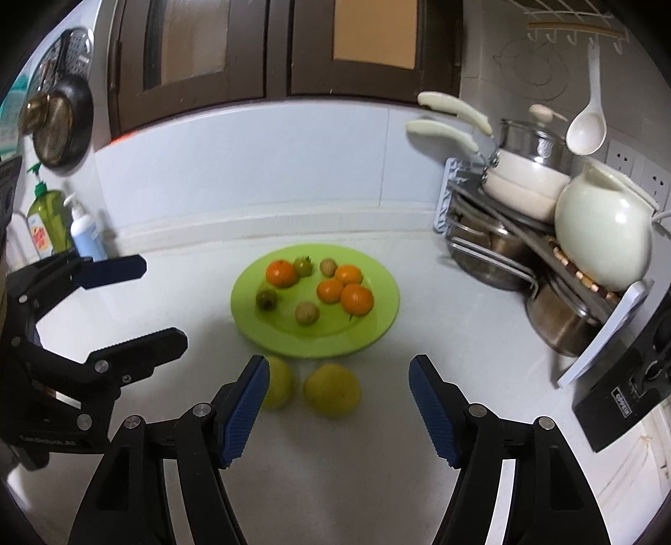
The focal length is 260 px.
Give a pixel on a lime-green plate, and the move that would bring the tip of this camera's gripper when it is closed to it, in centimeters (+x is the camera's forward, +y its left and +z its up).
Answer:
(378, 319), offset (17.4, -4.5, -0.1)

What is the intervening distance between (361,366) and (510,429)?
8.37 inches

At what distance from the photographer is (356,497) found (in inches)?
6.37

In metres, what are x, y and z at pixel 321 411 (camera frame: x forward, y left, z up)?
(0.205, 0.015, -0.107)

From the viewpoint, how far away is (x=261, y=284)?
1.150 ft

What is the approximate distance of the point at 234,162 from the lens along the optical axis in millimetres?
390

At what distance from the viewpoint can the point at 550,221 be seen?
0.917 ft

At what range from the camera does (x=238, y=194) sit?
1.412 feet

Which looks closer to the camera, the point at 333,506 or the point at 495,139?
the point at 333,506

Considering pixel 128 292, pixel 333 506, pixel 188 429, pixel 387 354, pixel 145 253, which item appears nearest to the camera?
pixel 188 429

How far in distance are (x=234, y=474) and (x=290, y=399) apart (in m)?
0.10

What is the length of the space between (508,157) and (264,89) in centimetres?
44.2

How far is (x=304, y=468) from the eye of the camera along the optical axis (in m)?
0.18

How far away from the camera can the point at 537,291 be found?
304 millimetres

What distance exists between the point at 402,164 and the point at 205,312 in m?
0.42

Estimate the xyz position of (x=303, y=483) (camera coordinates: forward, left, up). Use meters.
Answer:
(0.171, 0.030, -0.165)

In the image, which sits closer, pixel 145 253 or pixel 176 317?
pixel 176 317

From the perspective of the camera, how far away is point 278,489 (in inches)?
6.45
